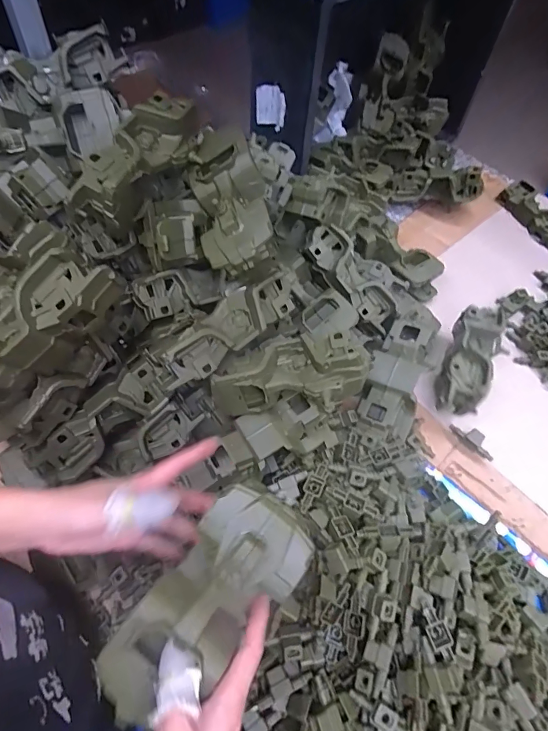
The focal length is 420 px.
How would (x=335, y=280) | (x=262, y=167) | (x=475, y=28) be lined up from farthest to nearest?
(x=475, y=28) → (x=335, y=280) → (x=262, y=167)

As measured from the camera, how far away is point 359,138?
90.5 cm

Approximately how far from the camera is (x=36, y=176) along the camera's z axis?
440mm

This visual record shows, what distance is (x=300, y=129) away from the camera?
2.331 ft

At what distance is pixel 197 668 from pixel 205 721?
28mm

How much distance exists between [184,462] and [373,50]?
3.069 ft

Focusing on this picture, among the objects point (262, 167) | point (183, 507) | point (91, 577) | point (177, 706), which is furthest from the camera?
point (262, 167)

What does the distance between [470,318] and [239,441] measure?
1.332ft

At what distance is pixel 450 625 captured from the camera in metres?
0.433

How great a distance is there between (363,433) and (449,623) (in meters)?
0.219

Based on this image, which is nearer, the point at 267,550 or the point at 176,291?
the point at 267,550

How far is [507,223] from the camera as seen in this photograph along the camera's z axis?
2.921ft

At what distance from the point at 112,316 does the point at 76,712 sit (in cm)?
35.4

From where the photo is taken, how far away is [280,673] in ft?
1.353

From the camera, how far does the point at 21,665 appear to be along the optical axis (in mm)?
240

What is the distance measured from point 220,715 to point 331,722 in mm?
186

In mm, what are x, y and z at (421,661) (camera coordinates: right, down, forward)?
(144, 291, 413)

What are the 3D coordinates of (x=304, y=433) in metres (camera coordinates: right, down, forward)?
(0.036, 0.085, 0.518)

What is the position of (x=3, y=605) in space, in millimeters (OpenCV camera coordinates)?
(-175, 156, 257)

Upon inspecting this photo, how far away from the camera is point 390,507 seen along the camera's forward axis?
48.5cm

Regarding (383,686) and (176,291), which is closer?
(383,686)

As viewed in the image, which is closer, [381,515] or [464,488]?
[381,515]

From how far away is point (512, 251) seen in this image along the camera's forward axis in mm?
846
